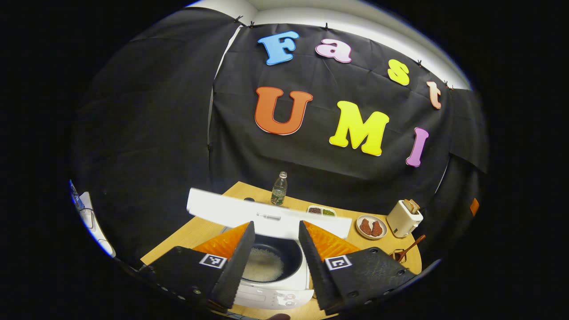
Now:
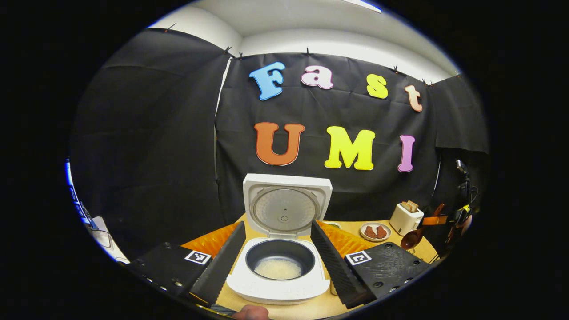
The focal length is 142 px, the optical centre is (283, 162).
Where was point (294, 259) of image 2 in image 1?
[278, 250]
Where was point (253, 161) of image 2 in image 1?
[249, 127]
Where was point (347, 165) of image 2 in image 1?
[354, 146]
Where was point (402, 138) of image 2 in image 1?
[416, 130]
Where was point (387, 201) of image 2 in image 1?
[390, 193]
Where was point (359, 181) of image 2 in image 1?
[363, 165]
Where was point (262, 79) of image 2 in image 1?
[272, 45]
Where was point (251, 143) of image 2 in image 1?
[251, 107]
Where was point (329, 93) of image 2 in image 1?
[345, 67]
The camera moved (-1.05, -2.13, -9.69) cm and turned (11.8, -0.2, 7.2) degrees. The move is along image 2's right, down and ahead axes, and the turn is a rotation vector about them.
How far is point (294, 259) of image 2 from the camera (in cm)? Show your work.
Same point in image 1: (278, 250)
Lens distortion: too large to triangulate
Depth ≈ 37.3 cm
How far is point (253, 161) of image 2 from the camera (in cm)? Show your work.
Same point in image 1: (249, 127)
Lens distortion: too large to triangulate
Depth ≈ 91.2 cm
